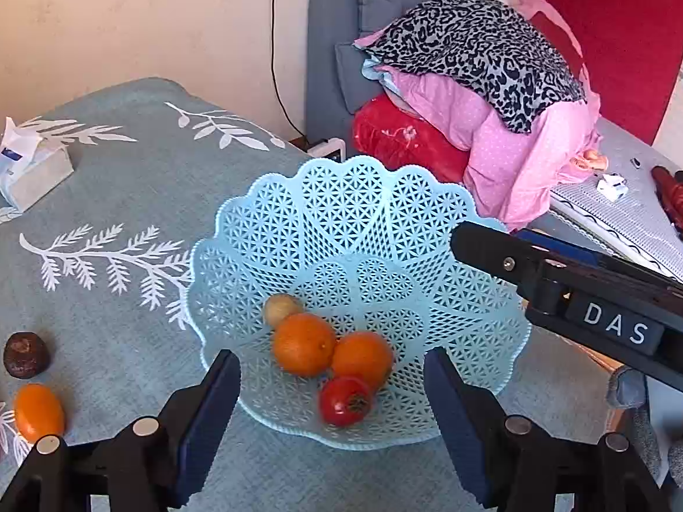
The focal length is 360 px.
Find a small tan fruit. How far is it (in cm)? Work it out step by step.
Pixel: (281, 309)
Edge pixels: (262, 318), (296, 298)
Size in the image = sqrt((296 - 262)^2 + (318 - 298)^2) = 39 px
Real size ≈ 2.6 cm
Distance = focal length * real size / size in the image = 360 * 2.6 / 39 = 24.0 cm
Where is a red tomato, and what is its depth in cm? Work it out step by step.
Pixel: (345, 400)
Edge pixels: (318, 400), (372, 403)
Size in the image = sqrt((372 - 318)^2 + (403 - 400)^2) = 54 px
Real size ≈ 2.8 cm
Distance = focal length * real size / size in the image = 360 * 2.8 / 54 = 18.7 cm
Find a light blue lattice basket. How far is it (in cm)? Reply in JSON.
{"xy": [365, 226], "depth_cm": 29.5}
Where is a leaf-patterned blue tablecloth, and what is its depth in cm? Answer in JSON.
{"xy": [101, 203], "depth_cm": 32.3}
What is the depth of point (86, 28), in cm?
75.5
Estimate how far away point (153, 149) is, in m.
0.40
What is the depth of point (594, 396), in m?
0.21
